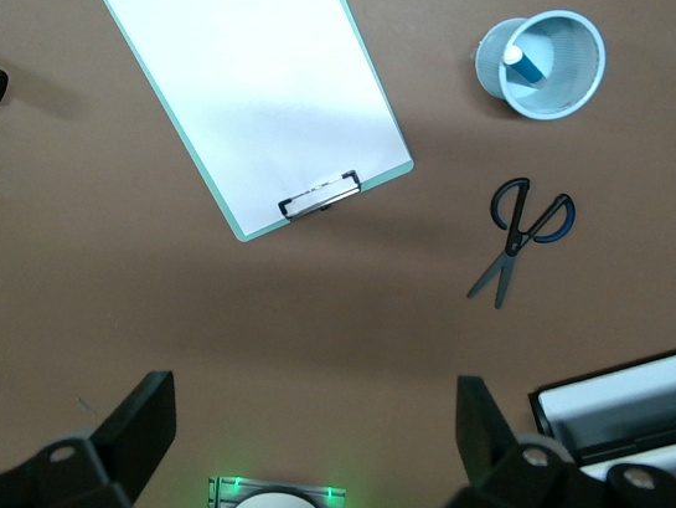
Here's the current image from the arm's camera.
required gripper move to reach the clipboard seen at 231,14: left by 10.8 cm, up by 22.1 cm, forward by 35.0 cm
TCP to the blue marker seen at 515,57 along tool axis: 23.8 cm
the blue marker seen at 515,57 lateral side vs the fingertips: right
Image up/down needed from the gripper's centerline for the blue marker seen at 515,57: up
